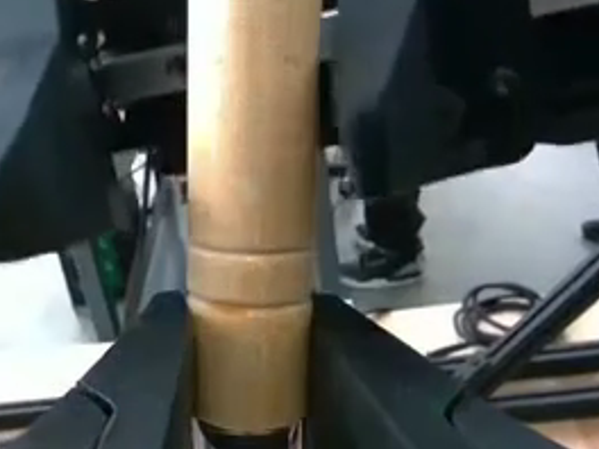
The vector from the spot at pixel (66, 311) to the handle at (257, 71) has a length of two hundred sixty-one centimetres.
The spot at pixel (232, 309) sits nine centimetres from the camera.
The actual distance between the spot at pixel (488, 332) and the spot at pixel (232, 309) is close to sixty-seven centimetres.
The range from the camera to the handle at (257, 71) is nine centimetres.
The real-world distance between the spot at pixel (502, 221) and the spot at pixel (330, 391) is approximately two hundred eighty centimetres.
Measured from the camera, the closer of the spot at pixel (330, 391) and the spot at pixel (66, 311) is the spot at pixel (330, 391).
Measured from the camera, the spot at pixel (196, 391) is ten centimetres away.
